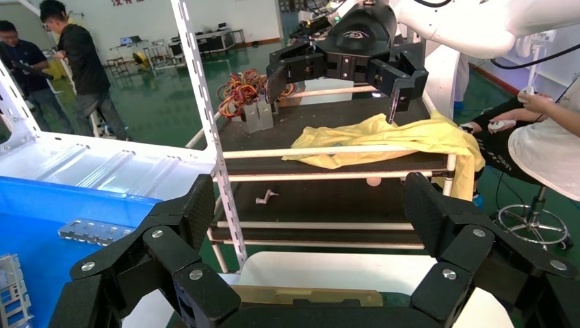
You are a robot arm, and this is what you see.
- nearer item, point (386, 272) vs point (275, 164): Point (386, 272).
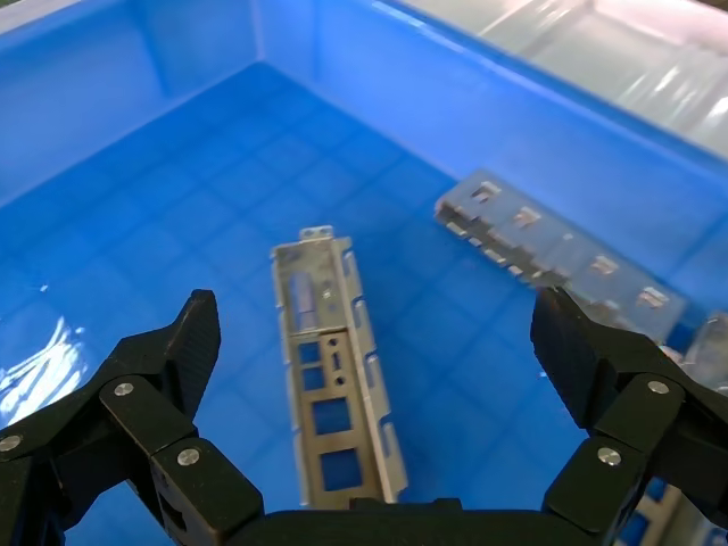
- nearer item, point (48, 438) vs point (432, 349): Point (48, 438).
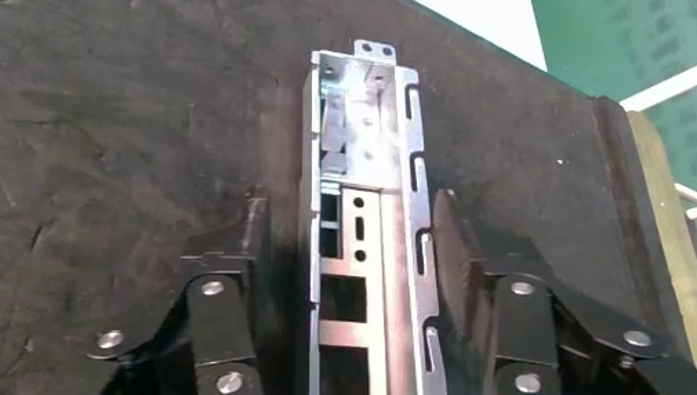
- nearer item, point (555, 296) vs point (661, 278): Point (555, 296).
